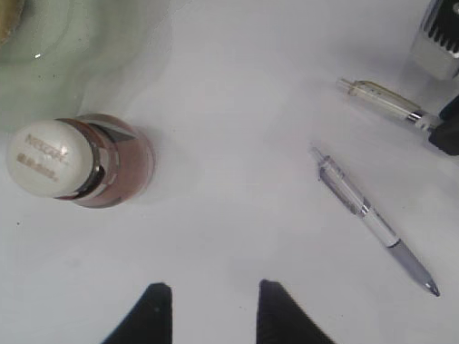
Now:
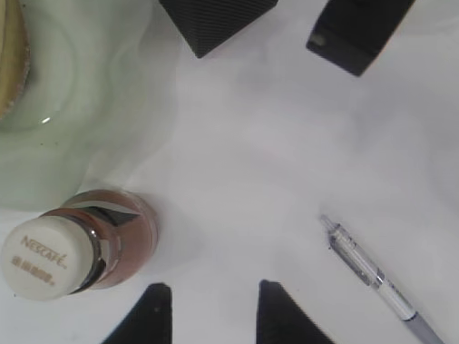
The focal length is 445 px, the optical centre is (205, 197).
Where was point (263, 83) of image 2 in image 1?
[257, 15]
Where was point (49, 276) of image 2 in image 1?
[52, 173]
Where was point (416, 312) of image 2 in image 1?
[399, 239]
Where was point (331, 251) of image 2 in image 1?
[320, 183]
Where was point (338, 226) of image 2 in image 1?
[328, 158]
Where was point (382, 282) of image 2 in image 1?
[368, 211]
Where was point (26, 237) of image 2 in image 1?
[30, 135]
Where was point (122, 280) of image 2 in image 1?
[120, 199]
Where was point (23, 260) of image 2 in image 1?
[27, 158]
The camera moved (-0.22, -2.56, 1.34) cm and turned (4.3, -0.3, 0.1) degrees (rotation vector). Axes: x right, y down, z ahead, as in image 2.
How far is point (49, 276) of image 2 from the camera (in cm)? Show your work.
Same point in image 1: (52, 173)
Lens distortion: small
Without the rotation = (52, 173) rotated by (-4.3, 0.3, -0.1) degrees = (55, 207)
Disparity in y = 207 - 276 = -69 px
Pixels from centre = 207 - 197 = 10 px
Depth = (focal length × move down - pixels from centre × move ahead) / disparity = (445 × (-2.56) - 10 × 1.34) / (-69) = (-1139.2 - 13.4) / (-69) = -1152.6 / (-69) = 16.7 cm
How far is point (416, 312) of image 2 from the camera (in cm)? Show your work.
Same point in image 1: (399, 239)
Lens distortion: small
Without the rotation = (399, 239) rotated by (-4.3, 0.3, -0.1) degrees = (404, 273)
Disparity in y = 273 - 312 = -39 px
Pixels from centre = 273 - 197 = 76 px
Depth = (focal length × move down - pixels from centre × move ahead) / disparity = (445 × (-2.56) - 76 × 1.34) / (-39) = (-1139.2 - 101.84) / (-39) = -1241.04 / (-39) = 31.8 cm
